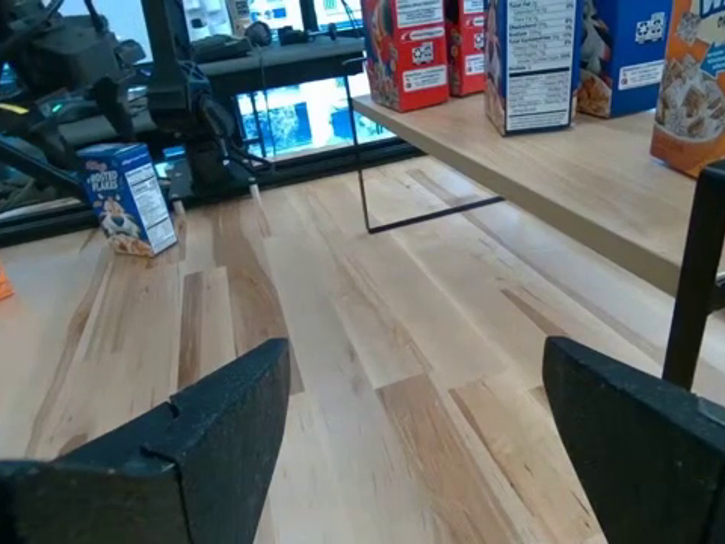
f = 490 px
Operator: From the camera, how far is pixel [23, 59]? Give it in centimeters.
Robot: About 45.0 centimeters.
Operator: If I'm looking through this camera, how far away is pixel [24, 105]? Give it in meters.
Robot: It's about 0.451 meters away.
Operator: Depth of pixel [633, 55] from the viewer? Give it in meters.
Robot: It's 0.277 meters away.
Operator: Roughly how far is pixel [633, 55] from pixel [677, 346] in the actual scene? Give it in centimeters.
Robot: Roughly 20.2 centimeters.
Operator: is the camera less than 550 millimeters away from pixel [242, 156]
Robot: No
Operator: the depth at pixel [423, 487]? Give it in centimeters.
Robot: It's 26.1 centimeters away.
